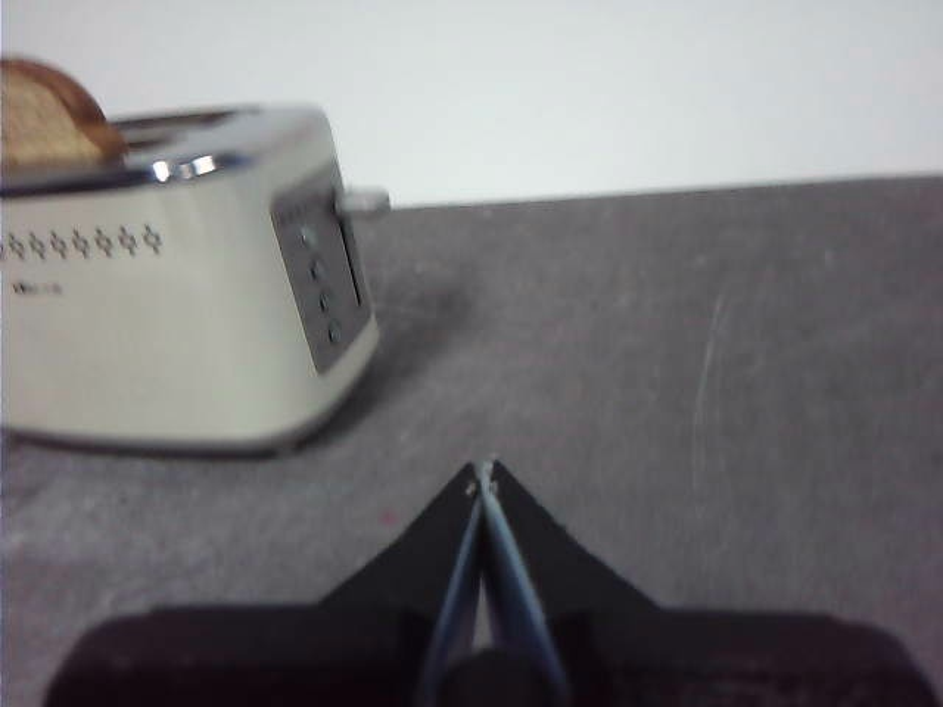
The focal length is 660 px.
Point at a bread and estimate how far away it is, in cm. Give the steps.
Position in the image: (44, 118)
Edges: (63, 72), (63, 162)
Span in the image = 162 - 72 = 90 px
Physical span: about 4.4 cm
Distance = focal length * physical span / span in the image = 660 * 4.4 / 90 = 32.3 cm
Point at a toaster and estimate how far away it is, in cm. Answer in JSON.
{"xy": [162, 282], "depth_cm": 33.3}
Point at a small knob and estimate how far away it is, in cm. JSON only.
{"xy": [367, 202], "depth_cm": 39.0}
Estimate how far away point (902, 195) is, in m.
0.648
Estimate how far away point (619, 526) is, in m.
0.321
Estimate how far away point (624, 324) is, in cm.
49.6
